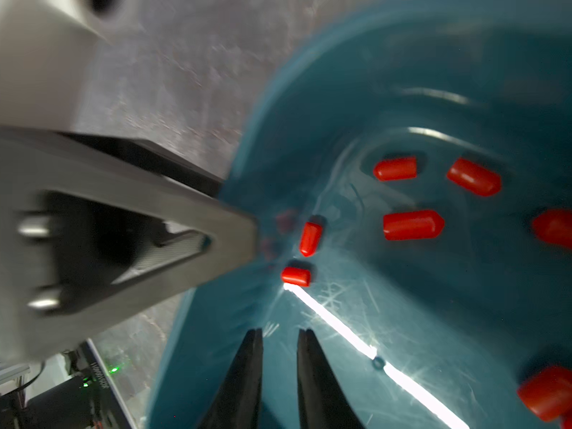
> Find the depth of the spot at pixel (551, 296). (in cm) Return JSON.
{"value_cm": 9.5}
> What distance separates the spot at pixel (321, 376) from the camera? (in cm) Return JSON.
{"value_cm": 7.3}
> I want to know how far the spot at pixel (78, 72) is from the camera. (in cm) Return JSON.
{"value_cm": 8.1}
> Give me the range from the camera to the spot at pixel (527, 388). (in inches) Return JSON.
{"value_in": 3.8}
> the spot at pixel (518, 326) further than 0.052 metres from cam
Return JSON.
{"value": true}
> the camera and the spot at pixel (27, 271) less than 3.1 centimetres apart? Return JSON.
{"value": false}
